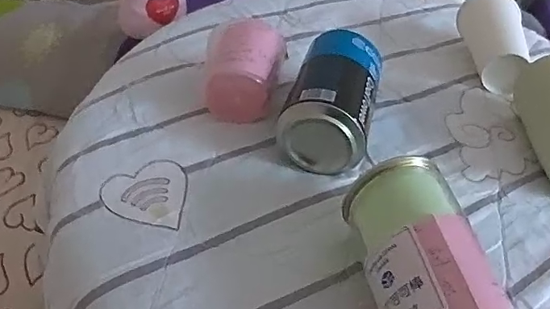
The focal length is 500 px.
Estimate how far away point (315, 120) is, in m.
0.317
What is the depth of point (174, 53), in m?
0.473
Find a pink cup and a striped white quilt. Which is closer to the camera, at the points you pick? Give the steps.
Pink cup: pixel (242, 64), depth: about 36.5 cm
Striped white quilt: pixel (224, 281), depth: about 29.6 cm
Compare the depths: 29.6 < 36.5
Closer to the camera: striped white quilt
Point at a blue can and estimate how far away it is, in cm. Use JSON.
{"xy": [331, 103], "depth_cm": 31.2}
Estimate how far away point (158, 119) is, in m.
0.406
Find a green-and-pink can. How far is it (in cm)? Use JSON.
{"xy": [434, 269], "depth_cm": 22.1}
